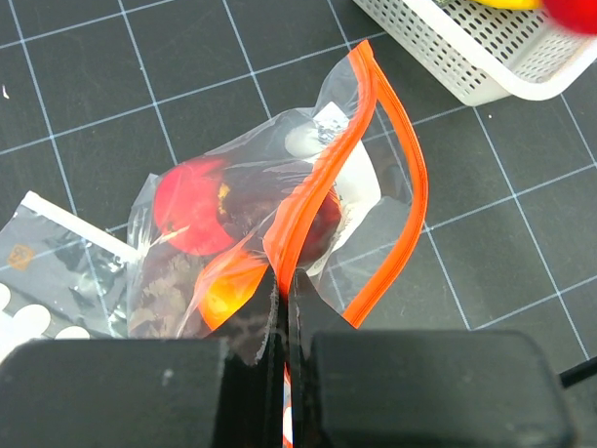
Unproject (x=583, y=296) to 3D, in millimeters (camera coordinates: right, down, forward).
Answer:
(293, 74, 390)

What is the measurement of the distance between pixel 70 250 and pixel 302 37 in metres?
0.32

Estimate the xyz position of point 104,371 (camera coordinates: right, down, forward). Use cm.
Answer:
(-1.7, 1.3, 3.3)

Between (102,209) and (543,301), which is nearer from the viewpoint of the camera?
(102,209)

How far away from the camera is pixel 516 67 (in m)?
0.42

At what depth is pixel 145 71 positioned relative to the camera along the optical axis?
388mm

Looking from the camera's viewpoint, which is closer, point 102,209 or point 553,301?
point 102,209

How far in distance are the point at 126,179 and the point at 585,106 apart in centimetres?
49.8

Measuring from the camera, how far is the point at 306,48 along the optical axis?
0.41m

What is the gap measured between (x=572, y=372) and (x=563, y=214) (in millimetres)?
160

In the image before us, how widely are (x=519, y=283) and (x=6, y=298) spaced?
1.607 feet

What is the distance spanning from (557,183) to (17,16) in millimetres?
587

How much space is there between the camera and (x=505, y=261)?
388 mm

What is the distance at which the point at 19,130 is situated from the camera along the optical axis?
0.37 meters

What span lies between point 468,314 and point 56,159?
1.408ft

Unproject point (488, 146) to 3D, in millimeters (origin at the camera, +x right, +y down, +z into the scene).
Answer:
(202, -82, 408)

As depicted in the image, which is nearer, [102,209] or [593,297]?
[102,209]

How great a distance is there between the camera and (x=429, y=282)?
378mm

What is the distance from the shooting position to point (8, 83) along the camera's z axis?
37.3cm

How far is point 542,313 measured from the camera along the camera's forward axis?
38.3 centimetres

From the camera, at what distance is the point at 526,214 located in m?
0.40
